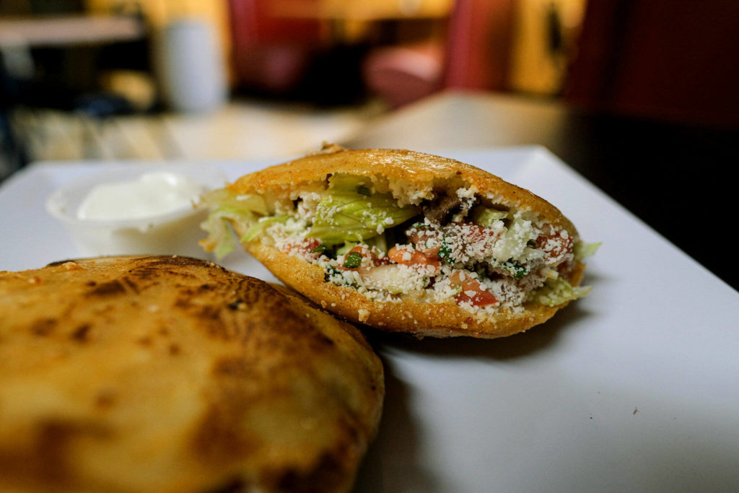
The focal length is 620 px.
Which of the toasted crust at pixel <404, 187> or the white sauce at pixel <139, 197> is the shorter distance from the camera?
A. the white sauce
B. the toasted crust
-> B
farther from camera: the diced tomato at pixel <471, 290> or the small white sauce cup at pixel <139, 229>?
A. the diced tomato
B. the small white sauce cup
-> B
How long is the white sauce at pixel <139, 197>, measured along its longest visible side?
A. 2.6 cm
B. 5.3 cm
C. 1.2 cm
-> B
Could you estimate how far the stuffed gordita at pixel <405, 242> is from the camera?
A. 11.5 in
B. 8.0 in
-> B
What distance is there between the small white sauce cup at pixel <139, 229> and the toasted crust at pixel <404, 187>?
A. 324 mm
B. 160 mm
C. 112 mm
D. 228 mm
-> C
